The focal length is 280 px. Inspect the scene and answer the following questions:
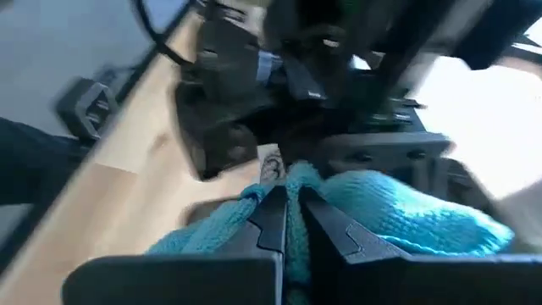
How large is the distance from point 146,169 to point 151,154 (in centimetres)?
1.7

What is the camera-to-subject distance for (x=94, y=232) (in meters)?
0.23

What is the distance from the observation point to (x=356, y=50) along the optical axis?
0.350ft

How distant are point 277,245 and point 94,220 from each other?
241 mm

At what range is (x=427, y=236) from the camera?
91 mm

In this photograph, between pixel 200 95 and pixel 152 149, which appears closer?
pixel 200 95

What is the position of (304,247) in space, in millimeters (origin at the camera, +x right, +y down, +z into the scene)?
(10, 27, 80)

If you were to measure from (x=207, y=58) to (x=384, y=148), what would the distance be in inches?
2.99

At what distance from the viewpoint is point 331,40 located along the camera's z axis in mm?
119

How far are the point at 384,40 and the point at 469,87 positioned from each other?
451mm

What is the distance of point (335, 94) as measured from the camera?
115mm

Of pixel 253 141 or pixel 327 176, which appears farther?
pixel 253 141

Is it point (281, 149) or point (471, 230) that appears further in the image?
point (281, 149)

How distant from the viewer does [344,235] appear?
0.220 ft

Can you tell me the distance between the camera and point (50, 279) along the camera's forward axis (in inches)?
8.34

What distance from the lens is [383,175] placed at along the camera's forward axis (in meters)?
0.10

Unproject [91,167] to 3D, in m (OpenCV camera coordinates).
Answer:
(-0.176, 0.013, 0.265)

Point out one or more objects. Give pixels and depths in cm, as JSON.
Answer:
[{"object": "microfiber cloth", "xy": [398, 215], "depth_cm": 9.1}]
